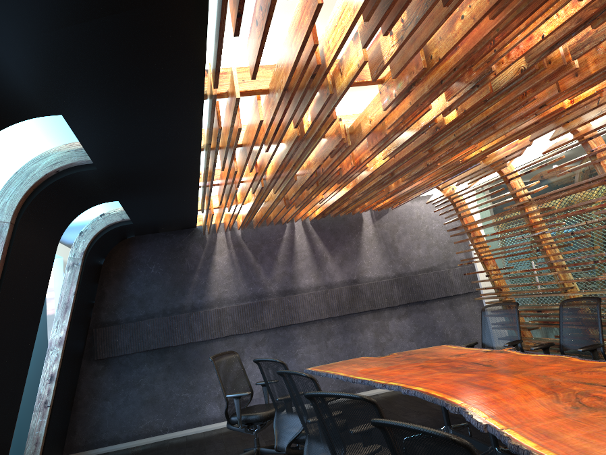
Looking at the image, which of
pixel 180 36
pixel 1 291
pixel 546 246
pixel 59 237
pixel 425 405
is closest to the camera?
pixel 180 36

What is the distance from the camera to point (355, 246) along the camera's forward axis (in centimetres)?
1044

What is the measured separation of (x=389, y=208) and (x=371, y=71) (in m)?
7.22

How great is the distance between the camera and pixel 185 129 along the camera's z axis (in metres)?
4.37

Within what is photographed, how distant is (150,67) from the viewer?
3.15m

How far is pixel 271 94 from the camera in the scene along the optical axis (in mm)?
3864

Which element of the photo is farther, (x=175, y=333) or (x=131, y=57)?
(x=175, y=333)

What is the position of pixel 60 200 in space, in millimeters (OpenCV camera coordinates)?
(-2263, -254, 5606)

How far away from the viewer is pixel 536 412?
12.5 feet

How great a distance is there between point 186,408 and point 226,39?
695cm

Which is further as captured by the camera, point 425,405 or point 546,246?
point 425,405

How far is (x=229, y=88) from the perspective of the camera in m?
3.81

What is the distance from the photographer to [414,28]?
9.34 ft

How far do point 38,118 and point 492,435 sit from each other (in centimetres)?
476

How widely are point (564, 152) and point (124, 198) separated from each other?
586 centimetres

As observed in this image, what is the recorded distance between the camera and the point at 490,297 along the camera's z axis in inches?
353

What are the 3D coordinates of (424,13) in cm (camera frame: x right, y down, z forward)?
(58, -101, 269)

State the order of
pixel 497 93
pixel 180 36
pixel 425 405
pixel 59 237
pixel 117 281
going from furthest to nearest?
pixel 117 281 > pixel 425 405 > pixel 59 237 > pixel 497 93 > pixel 180 36

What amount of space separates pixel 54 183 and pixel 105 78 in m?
2.18

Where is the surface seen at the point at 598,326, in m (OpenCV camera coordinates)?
(2.94, 0.97, 6.09)

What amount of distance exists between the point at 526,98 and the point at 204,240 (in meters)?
6.53

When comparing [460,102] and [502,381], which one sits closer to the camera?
[460,102]

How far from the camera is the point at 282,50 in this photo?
10.9 ft
